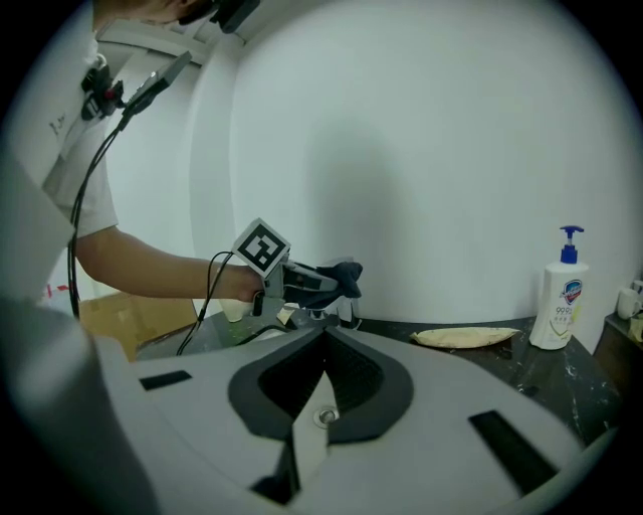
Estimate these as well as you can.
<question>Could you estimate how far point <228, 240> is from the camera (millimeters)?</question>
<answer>631mm</answer>
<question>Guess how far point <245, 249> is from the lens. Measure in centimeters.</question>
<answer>20.2cm</answer>
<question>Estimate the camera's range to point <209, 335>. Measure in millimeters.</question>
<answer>376mm</answer>
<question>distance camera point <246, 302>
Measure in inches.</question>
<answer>9.4in</answer>
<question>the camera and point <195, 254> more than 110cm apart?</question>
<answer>No</answer>
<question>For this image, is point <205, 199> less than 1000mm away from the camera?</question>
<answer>Yes</answer>
